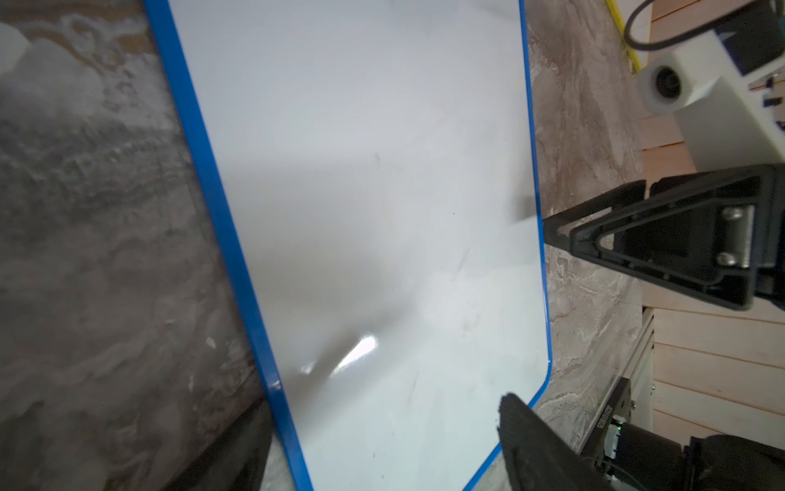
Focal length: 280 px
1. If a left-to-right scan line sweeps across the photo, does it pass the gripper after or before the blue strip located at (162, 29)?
after
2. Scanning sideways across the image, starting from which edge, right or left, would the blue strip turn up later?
right
